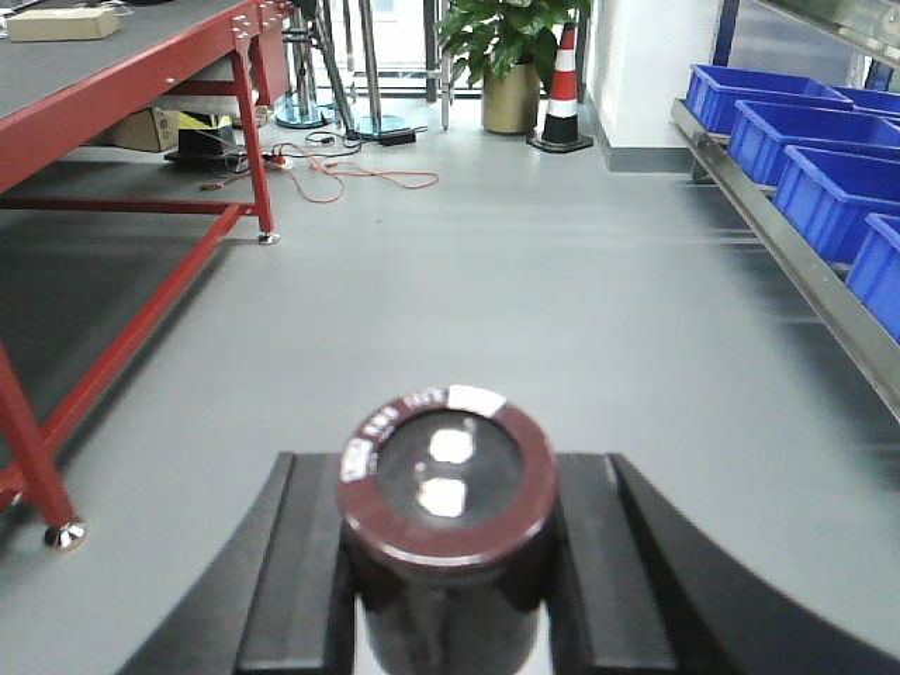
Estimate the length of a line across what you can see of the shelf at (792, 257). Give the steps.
Physical size: about 8.6 cm
Endpoints: (780, 267), (809, 244)
Size in pixels = sqrt((809 - 780)^2 + (267 - 244)^2) = 37 px
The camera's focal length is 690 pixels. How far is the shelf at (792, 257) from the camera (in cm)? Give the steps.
Distance = focal length * physical size / size in pixels = 690 * 8.6 / 37 = 160.4 cm
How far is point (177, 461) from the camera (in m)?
1.62
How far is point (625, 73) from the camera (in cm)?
285.7
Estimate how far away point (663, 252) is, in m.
2.39
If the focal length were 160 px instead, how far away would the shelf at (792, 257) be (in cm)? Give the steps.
Distance = focal length * physical size / size in pixels = 160 * 8.6 / 37 = 37.2 cm
